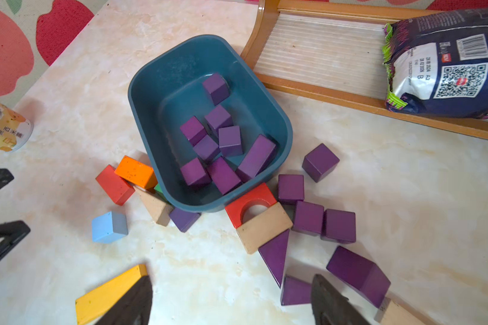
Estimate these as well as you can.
[request] With respect to the storage bin seen at [176, 77], is the purple wedge on the right or the left as seen in the photo?
[reply] right
[request] hey, quick one: if someone slid the purple wedge over to the storage bin seen at [176, 77], would it be getting closer to the camera or farther from it?
[reply] farther
[request] Is the width of the storage bin seen at [176, 77] greater than 100 mm? Reply YES or NO.
[reply] YES
[request] Which way does the storage bin seen at [176, 77] have to go in the picture to reach the purple wedge? Up or down?
[reply] down
